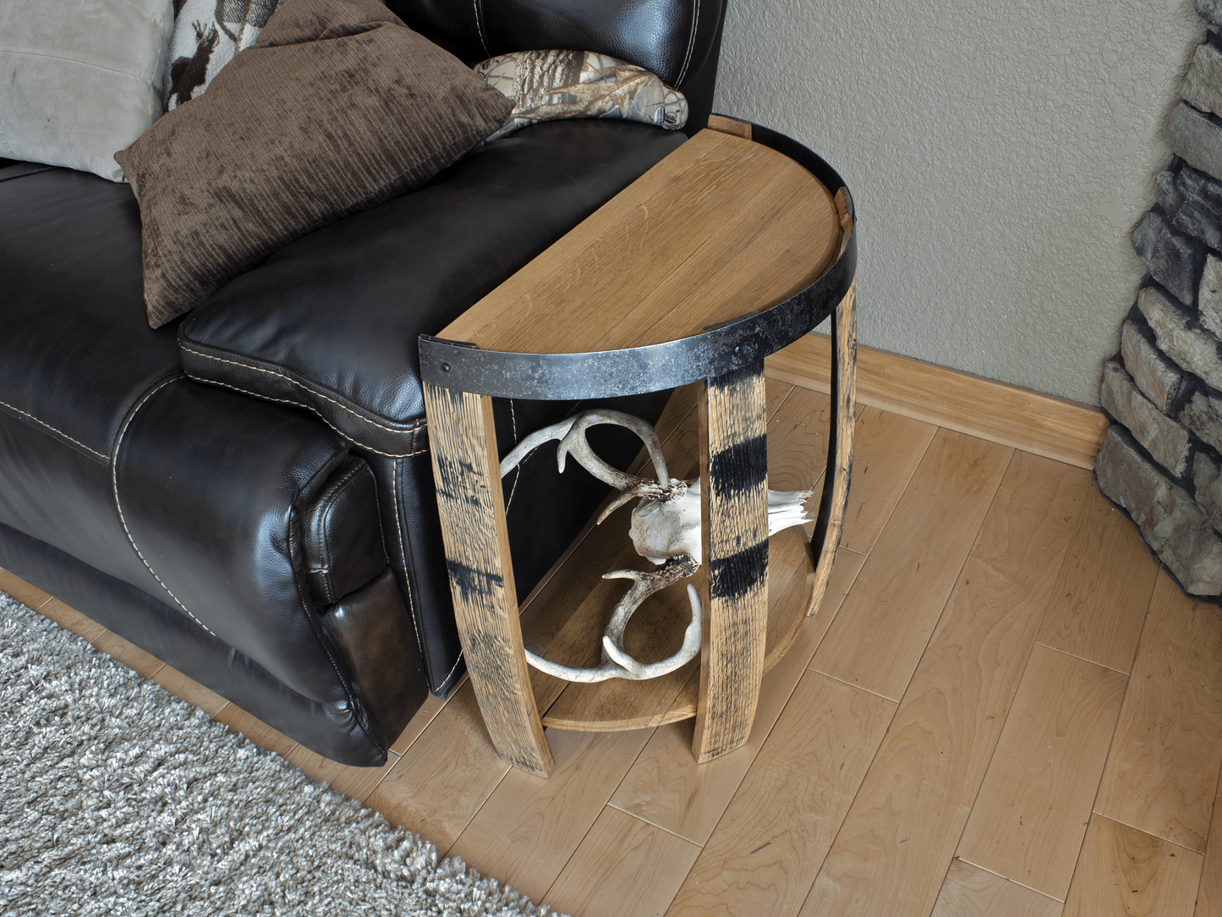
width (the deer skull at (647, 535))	38.8 centimeters
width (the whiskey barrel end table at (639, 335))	50.4 centimeters
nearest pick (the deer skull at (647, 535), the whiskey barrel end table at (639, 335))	the whiskey barrel end table
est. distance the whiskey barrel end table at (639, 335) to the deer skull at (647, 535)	39.7 centimeters
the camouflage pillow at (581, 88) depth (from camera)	170.8 centimeters
